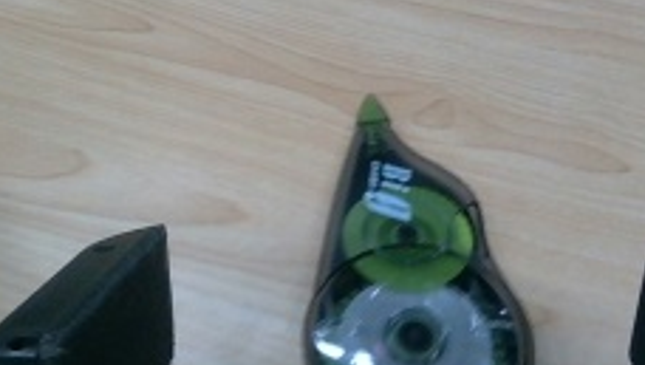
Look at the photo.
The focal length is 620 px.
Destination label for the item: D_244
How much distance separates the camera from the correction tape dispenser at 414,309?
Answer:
around 131 millimetres
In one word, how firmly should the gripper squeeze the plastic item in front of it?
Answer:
Gently
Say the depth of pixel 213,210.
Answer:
around 169 millimetres
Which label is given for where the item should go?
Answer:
D_244
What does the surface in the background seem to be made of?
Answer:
Light wood or wood-look laminate
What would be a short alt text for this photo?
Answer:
Correction tape dispenser between gripper fingers
